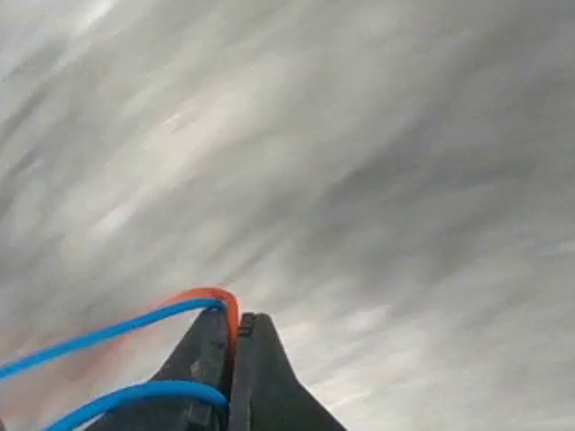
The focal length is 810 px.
In camera coordinates, the spot at (294, 322) has a depth of 18 centimetres.
The spot at (477, 307) and the spot at (211, 235) are 6 centimetres apart.
The spot at (367, 156) has a depth from the camera of 17 centimetres.
The spot at (477, 307) lies at roughly 17 centimetres from the camera.
